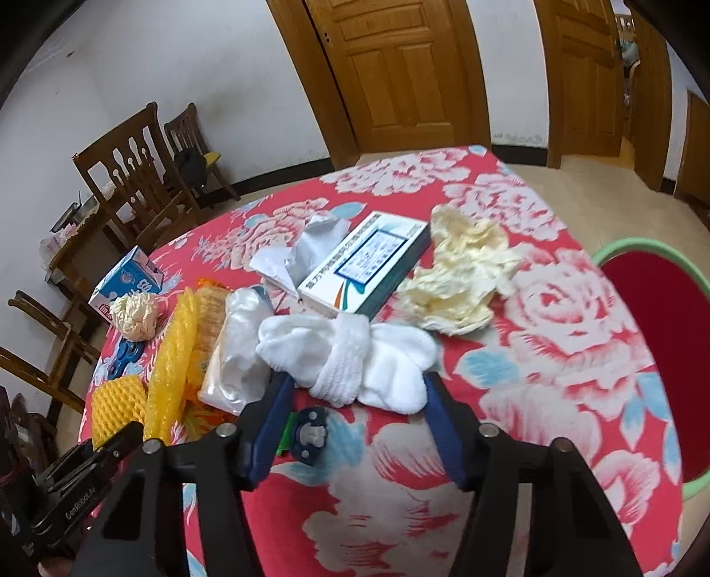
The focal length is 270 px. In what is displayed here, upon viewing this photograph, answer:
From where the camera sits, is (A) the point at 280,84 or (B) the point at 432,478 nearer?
(B) the point at 432,478

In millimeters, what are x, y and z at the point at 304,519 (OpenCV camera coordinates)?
(-25, 105, 104)

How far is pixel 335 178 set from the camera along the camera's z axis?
31.6cm

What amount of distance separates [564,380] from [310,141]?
1.81 meters

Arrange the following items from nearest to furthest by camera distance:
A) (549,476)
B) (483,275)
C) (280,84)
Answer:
1. (549,476)
2. (483,275)
3. (280,84)

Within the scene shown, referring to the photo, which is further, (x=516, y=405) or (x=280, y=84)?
(x=280, y=84)

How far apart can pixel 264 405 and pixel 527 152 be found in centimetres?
171.1

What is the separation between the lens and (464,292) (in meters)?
0.13

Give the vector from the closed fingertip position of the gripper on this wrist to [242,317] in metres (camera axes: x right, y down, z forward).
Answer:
(-0.059, -0.032, 0.001)

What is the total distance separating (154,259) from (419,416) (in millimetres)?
466

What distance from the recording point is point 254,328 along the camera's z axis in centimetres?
12.8

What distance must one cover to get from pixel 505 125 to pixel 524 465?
1.63 metres

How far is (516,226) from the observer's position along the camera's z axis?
18.1cm

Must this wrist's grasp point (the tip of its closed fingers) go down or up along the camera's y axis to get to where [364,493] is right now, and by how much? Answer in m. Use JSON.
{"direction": "down", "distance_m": 0.050}

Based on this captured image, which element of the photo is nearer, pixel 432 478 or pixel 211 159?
pixel 432 478

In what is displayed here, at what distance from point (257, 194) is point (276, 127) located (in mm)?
567

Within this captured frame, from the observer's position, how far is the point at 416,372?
11.7 centimetres

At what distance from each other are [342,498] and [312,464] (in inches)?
0.92

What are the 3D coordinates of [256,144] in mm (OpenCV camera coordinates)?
(-690, -1140, 1563)

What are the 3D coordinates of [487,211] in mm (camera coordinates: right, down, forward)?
(111, -82, 200)

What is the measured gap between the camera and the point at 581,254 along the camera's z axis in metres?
0.15

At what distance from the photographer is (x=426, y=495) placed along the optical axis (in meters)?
0.10

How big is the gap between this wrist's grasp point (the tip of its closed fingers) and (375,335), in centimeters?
2.5

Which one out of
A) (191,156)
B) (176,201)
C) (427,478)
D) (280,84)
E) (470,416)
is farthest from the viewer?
(191,156)

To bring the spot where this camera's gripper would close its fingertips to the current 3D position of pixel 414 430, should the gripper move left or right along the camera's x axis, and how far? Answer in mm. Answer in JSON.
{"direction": "right", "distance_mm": 27}

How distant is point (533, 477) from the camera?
5.9 centimetres

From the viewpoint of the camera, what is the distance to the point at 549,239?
0.16m
